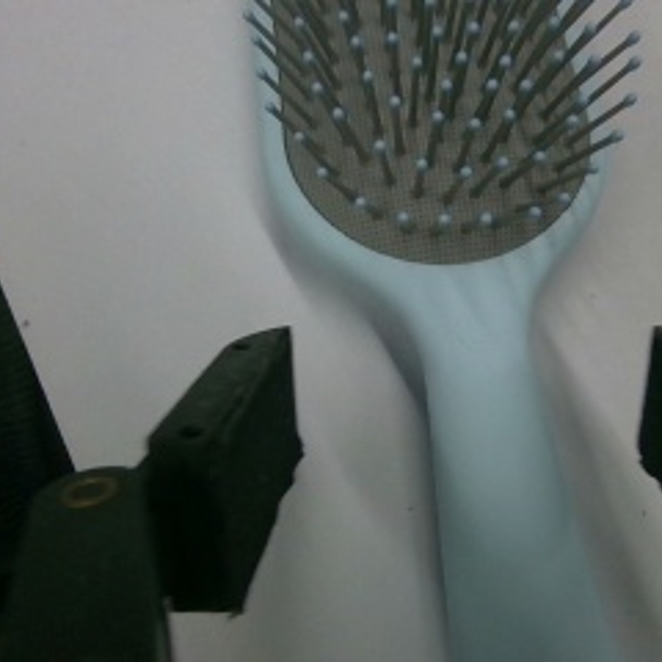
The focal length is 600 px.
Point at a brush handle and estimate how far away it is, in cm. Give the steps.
Position in the image: (528, 616)
Endpoints: (438, 501), (560, 477)
Apparent span = √((560 - 438)² + (501 - 477)²) = 124 px
Actual span ≈ 2.4 cm
Distance = focal length × actual span / apparent span = 600 × 2.4 / 124 = 11.6 cm
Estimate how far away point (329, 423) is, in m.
0.130
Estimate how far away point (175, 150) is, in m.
0.140
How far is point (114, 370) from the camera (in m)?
0.126
